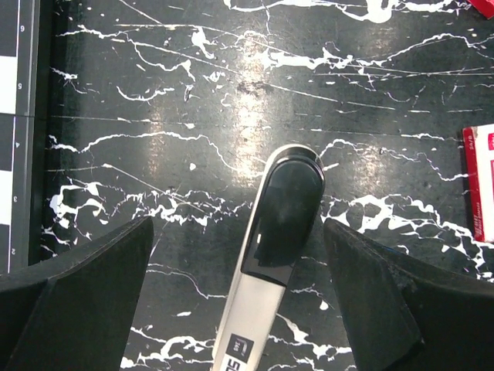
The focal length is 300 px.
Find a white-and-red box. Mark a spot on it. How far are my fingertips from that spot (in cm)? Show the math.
Where the fingertips would meet: pixel (237, 225), depth: about 14.9 cm
White-and-red box: pixel (477, 137), depth: about 16.9 cm
Forward = object depth - fingertip depth = 16.9 - 14.9 = 2.0 cm
Right of the fingertips: about 13.5 cm
Down from the fingertips: about -4.7 cm
Distance = sqrt(forward^2 + right^2 + down^2) = sqrt(2.0^2 + 13.5^2 + (-4.7)^2) = 14.4 cm
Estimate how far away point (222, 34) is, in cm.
19.3
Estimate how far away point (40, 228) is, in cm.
21.1
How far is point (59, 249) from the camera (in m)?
0.22
